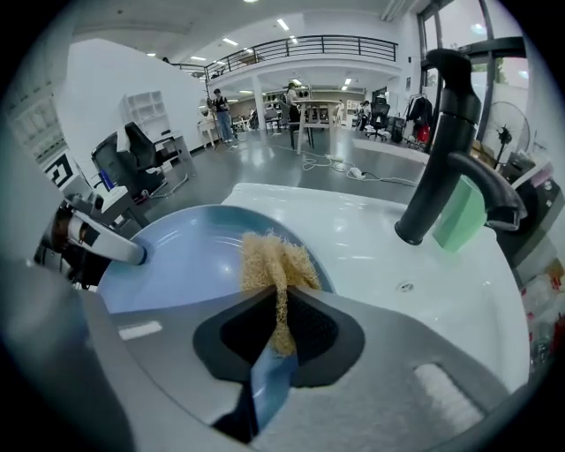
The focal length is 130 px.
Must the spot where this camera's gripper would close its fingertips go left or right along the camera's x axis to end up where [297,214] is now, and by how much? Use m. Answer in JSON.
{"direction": "right", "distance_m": 0.029}

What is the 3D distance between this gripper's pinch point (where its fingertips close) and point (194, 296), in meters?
0.091

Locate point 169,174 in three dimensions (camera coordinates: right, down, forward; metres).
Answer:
(-2.178, -0.915, 2.055)

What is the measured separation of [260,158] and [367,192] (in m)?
1.536

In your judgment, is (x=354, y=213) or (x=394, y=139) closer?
(x=354, y=213)

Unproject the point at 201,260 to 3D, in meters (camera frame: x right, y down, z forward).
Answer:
(-0.094, 0.047, 0.141)

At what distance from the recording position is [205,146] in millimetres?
3431

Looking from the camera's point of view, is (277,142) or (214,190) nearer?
(214,190)

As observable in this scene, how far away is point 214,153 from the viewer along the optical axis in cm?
261.4

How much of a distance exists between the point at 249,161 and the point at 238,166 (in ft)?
0.587

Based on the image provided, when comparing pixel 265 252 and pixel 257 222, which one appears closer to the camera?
pixel 265 252

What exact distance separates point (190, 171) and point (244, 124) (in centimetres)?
375.2

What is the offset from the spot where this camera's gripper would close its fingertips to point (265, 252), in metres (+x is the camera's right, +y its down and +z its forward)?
(-0.007, -0.025, 0.008)

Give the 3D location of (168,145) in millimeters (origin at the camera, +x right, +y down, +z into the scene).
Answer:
(-1405, -948, 1220)

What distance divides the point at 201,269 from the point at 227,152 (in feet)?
9.714

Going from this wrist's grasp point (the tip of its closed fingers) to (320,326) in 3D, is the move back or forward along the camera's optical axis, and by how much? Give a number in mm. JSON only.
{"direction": "back", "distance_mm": 41}

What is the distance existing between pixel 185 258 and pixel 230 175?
5.459 feet

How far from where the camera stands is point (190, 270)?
0.437ft

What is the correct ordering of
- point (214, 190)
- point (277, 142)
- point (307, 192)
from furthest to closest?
point (277, 142) → point (214, 190) → point (307, 192)

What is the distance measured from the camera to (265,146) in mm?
2397

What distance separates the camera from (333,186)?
1141 millimetres

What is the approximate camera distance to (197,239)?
152mm

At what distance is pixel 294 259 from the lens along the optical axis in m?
0.114

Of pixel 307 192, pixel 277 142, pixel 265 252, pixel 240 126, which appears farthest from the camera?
pixel 240 126

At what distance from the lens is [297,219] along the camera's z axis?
0.184 m

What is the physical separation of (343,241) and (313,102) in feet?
6.405

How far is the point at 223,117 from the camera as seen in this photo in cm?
280.7
